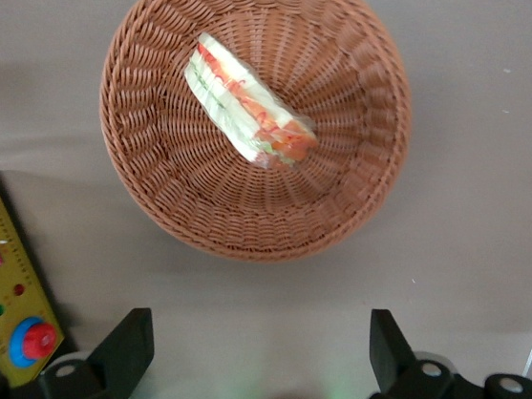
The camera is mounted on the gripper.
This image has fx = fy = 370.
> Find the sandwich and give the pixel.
(249,115)
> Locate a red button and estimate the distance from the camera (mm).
(40,341), 445mm
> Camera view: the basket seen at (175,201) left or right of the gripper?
left
